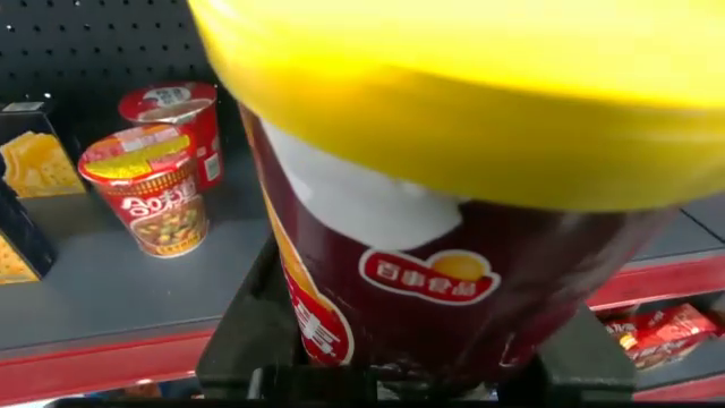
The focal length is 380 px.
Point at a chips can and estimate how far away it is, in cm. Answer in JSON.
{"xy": [137, 164], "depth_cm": 30.7}
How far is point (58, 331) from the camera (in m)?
0.305
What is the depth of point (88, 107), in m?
0.453
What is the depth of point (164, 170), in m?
0.304
